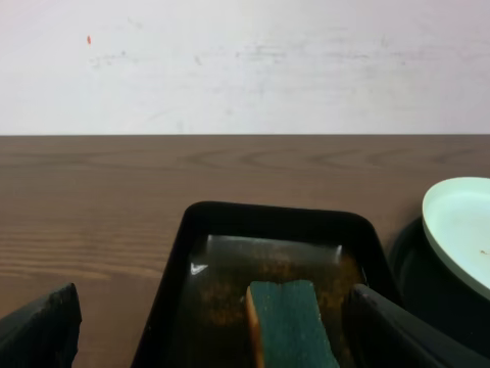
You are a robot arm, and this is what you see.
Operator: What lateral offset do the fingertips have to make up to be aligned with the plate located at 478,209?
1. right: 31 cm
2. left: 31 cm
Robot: 1
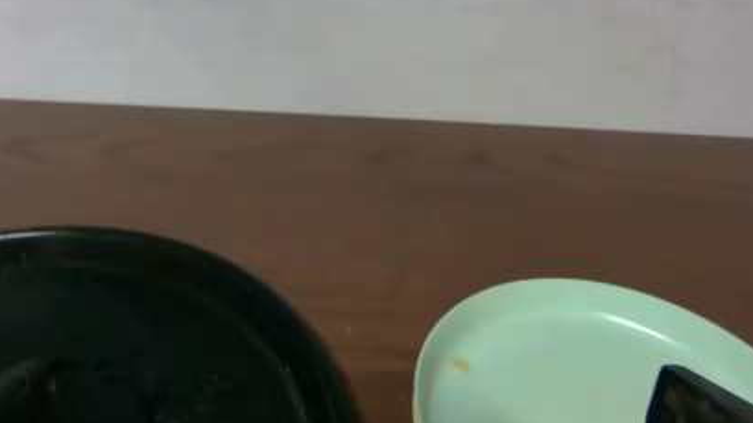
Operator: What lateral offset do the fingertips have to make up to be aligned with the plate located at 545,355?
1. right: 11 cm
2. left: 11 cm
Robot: 1
